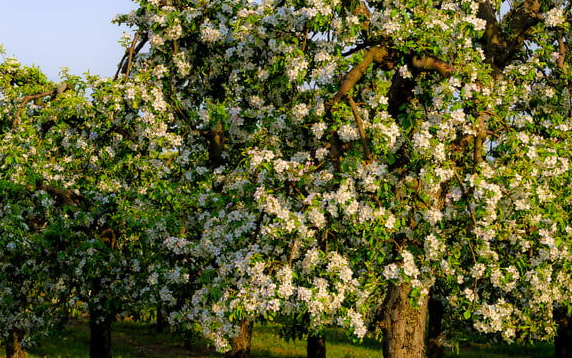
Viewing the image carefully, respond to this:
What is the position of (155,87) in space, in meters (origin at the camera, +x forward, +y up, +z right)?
(16.70, 2.03, -2.90)

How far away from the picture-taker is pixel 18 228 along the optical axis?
838 inches

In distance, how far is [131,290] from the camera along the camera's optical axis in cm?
2113

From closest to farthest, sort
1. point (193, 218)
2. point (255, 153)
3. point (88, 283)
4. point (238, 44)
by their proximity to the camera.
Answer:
point (255, 153) < point (238, 44) < point (193, 218) < point (88, 283)

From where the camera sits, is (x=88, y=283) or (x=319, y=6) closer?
(x=319, y=6)

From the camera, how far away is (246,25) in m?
15.2

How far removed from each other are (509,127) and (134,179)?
9.97 metres

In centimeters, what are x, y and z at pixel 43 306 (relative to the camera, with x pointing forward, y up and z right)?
(2381, -398, -760)

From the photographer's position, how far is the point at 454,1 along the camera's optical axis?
57.1 feet

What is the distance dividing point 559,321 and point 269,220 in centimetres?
1656

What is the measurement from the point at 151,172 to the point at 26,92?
8.94 meters

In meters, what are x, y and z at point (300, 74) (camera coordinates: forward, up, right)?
(13.70, 1.90, 0.26)

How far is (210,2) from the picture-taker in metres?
18.0

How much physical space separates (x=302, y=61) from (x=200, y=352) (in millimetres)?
31791

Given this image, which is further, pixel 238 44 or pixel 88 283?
pixel 88 283

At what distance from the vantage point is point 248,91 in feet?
56.3

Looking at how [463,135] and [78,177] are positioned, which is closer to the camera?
[463,135]

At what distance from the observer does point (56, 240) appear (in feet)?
73.2

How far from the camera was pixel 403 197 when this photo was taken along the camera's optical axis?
1410 centimetres

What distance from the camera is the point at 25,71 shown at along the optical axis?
2731cm

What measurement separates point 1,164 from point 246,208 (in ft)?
43.1

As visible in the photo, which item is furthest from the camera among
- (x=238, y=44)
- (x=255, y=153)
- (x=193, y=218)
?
(x=193, y=218)

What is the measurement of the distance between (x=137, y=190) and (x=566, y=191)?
10255mm
